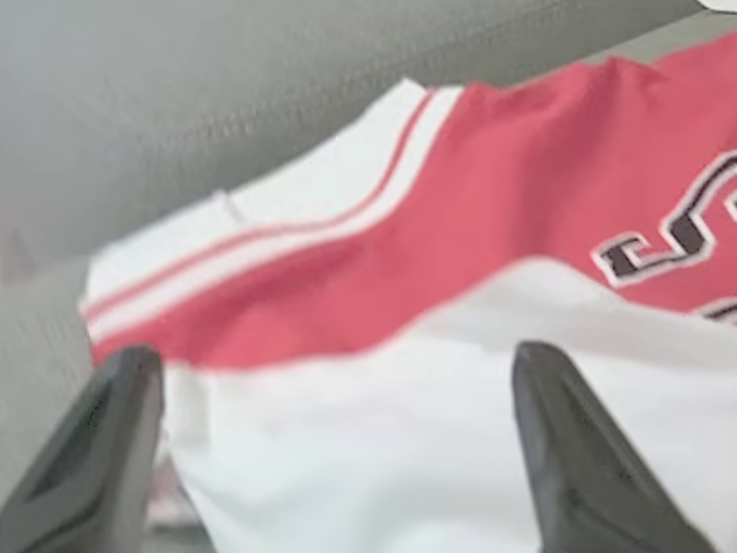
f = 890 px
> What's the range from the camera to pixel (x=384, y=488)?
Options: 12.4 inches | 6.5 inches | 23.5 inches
6.5 inches
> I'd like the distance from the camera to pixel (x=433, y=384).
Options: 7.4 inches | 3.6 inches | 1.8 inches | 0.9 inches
7.4 inches
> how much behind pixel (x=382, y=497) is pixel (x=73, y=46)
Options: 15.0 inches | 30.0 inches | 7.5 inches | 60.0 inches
15.0 inches
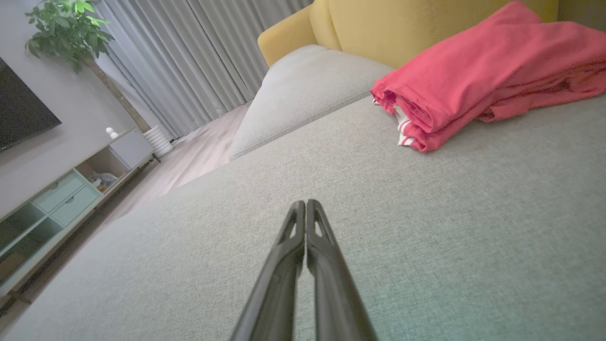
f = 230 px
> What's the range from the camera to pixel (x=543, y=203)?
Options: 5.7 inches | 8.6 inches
5.7 inches
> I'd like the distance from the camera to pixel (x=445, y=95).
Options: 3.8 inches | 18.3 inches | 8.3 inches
8.3 inches
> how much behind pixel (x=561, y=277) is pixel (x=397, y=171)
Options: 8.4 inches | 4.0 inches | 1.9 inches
4.0 inches
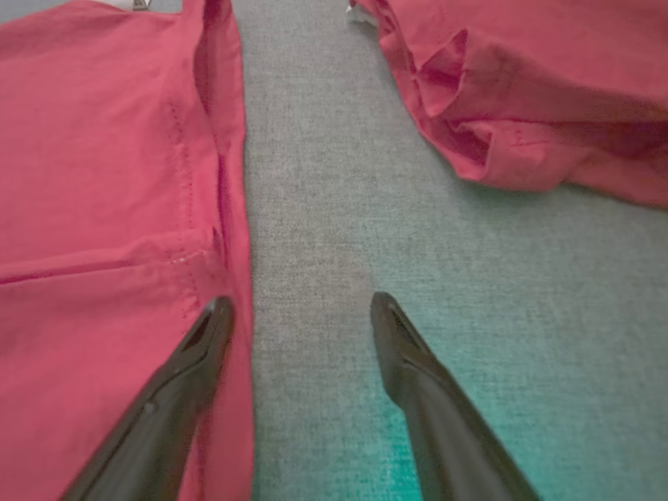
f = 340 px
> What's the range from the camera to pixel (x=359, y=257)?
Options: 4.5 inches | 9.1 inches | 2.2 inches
4.5 inches
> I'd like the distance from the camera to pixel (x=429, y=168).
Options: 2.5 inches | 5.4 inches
5.4 inches
